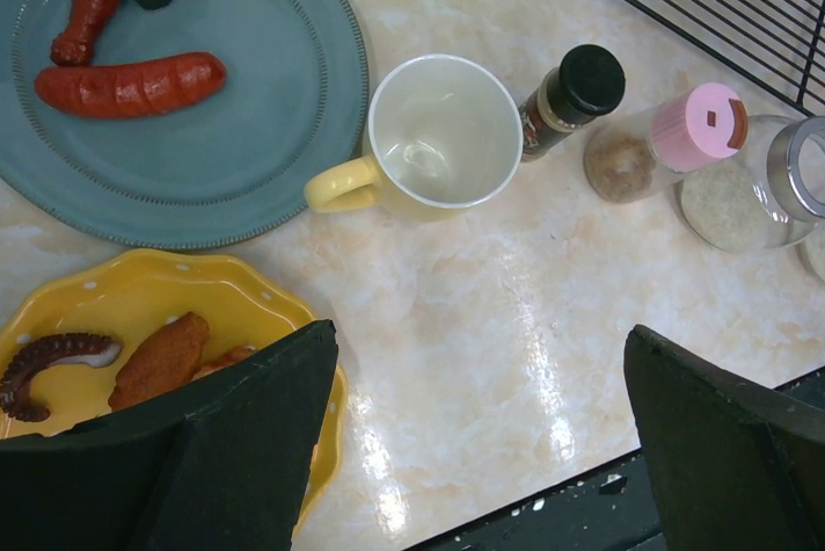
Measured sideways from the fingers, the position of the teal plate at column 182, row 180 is 0.178 meters left.
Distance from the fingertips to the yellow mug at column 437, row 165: 0.227 meters.
